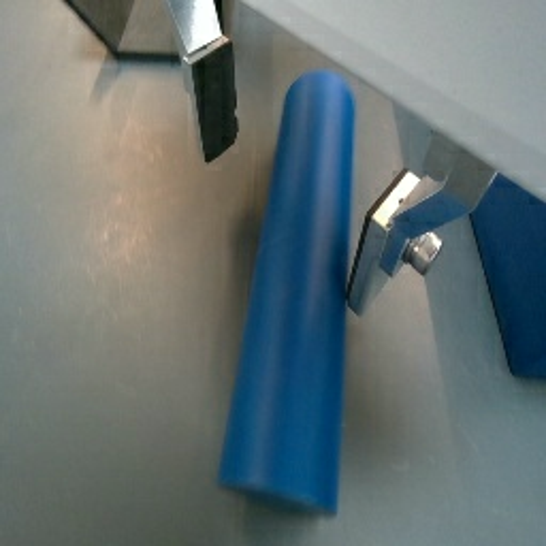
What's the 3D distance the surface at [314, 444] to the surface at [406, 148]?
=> 15.8 centimeters.
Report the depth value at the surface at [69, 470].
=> 13.0 centimeters.
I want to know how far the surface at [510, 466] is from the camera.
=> 13.3 centimeters.
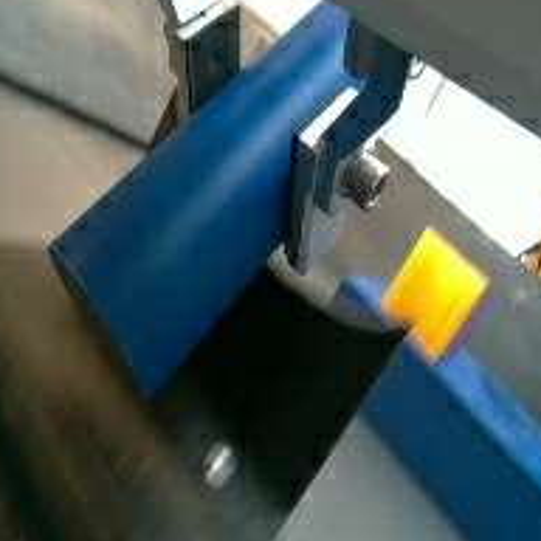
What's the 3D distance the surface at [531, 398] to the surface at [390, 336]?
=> 44.3 centimeters.
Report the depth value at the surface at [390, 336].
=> 14.4 centimeters.
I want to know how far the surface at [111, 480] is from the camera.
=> 11.5 centimeters.
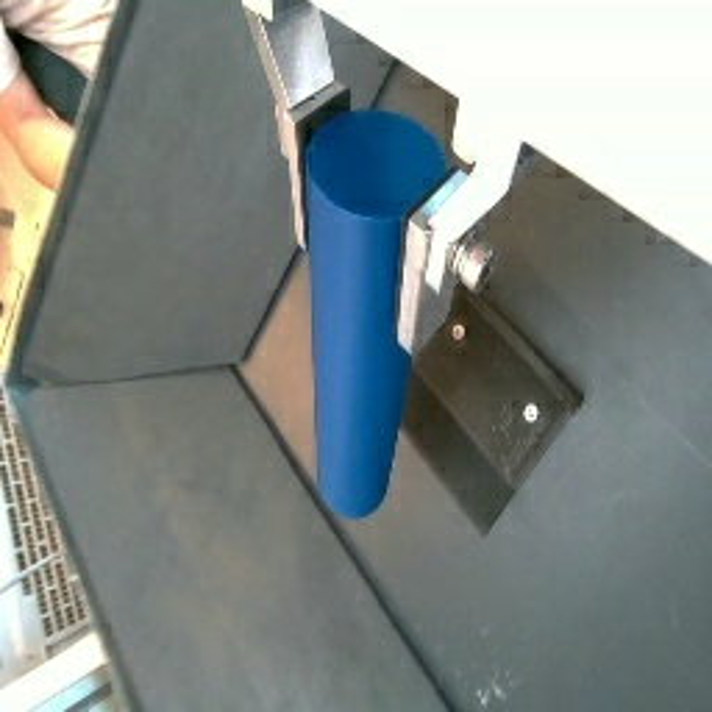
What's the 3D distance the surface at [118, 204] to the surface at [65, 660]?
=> 34.2 centimeters.
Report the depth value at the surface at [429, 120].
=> 39.1 centimeters.
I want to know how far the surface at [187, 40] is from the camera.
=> 38.1 centimeters.
